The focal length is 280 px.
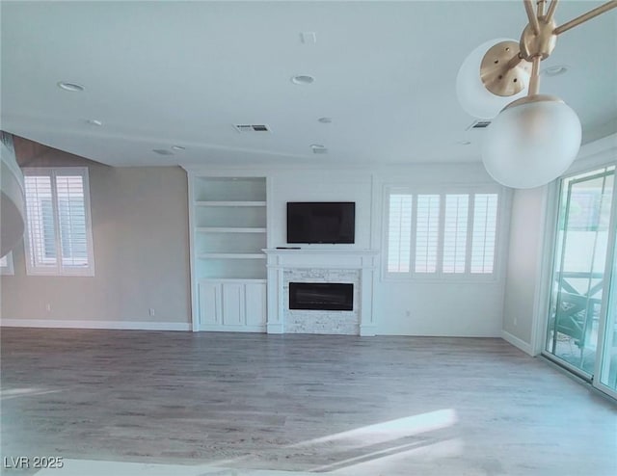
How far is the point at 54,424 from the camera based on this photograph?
260 centimetres

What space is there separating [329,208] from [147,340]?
363 centimetres

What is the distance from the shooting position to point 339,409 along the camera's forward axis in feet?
9.23

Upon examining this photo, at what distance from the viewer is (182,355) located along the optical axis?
4027 millimetres

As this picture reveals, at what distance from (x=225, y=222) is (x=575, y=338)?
539cm

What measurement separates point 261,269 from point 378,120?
3409 mm

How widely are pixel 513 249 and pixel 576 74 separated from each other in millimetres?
3118

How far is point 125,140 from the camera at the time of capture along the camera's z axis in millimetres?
3424

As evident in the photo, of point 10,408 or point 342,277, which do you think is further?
point 342,277

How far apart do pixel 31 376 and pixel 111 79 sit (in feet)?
12.2

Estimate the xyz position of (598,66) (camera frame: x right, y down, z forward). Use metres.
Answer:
(1.91, -1.13, 1.87)

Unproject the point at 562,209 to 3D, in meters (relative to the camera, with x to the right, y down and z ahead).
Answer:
(3.38, -0.38, 3.76)

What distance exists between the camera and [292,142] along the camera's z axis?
3504 millimetres

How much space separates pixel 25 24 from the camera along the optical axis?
1.51m

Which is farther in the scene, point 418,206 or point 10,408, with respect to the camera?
point 418,206

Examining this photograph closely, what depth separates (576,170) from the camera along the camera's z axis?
137 inches

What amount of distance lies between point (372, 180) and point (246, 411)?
368cm

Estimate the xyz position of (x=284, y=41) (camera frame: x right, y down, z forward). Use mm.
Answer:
(-136, -1129, 1625)

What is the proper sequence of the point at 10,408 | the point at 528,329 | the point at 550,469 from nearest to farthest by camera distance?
the point at 550,469
the point at 10,408
the point at 528,329

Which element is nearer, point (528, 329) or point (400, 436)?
point (400, 436)

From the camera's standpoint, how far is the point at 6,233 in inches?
24.0

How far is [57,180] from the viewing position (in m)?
4.91

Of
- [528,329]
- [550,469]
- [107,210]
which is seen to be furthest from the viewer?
[107,210]
